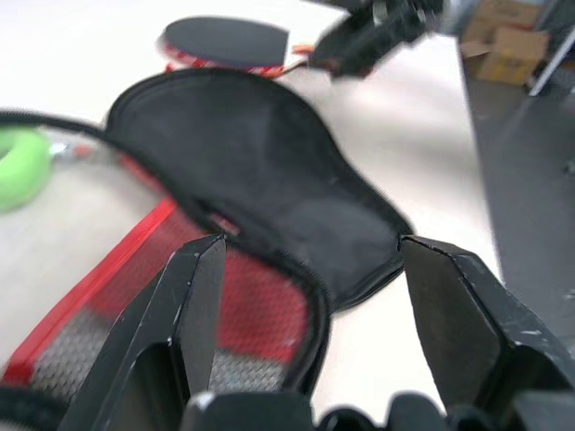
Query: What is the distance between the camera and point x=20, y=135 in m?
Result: 0.238 m
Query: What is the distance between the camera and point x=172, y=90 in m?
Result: 0.322 m
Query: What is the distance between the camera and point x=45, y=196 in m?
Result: 0.235 m
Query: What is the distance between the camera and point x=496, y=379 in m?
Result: 0.063 m
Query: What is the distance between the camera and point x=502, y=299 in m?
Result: 0.067 m
